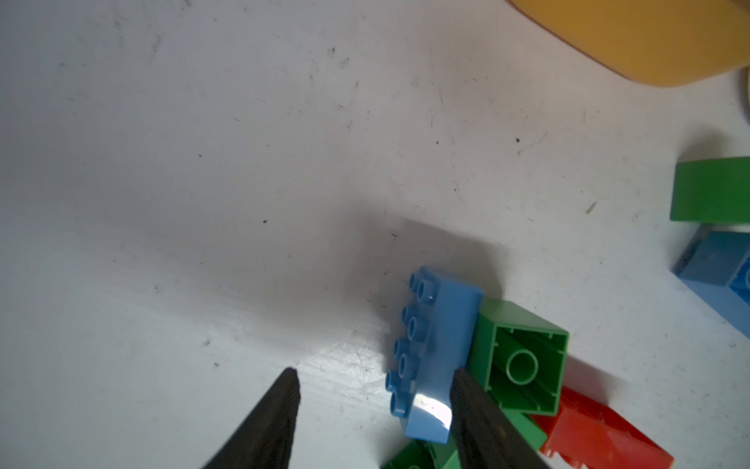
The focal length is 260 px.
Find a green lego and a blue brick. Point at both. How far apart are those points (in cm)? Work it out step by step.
Green lego: at (529, 373), depth ~ 10.8 cm
Blue brick: at (441, 315), depth ~ 11.1 cm
Gap in the image plane ~ 4.2 cm
Depth gap = 11.1 - 10.8 = 0.3 cm
Total distance = sqrt(gap in the image plane**2 + depth gap**2) = sqrt(4.2**2 + 0.3**2) = 4.2 cm
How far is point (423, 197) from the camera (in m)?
0.137
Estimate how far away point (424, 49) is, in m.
0.133
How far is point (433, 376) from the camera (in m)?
0.112
